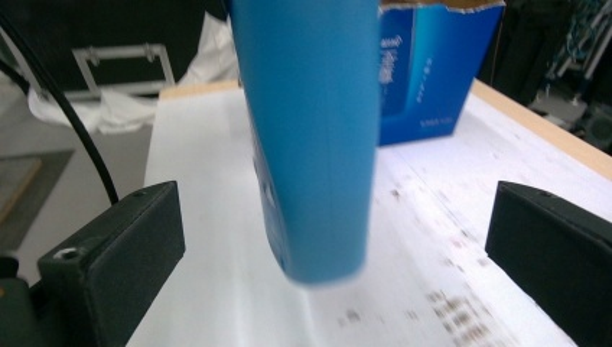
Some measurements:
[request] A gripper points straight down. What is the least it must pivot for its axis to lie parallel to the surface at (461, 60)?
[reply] 2 deg.
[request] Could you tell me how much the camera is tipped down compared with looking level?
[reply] 39 deg.
